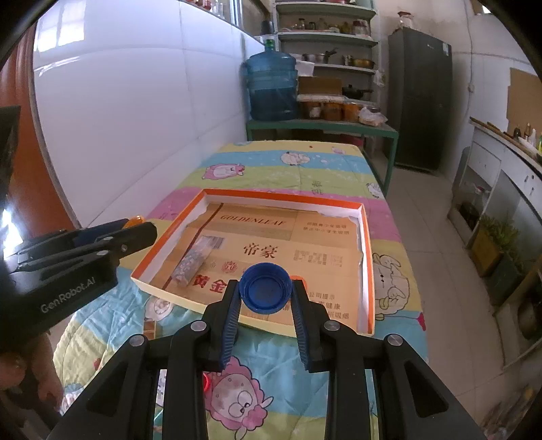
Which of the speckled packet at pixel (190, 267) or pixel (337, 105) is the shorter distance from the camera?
the speckled packet at pixel (190, 267)
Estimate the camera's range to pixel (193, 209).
about 36.6 cm
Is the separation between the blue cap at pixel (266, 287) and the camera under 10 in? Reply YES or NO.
YES
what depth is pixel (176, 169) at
about 49.8 cm
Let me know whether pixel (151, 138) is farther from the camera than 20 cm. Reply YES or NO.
YES
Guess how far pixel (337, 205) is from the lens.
about 33.6 cm
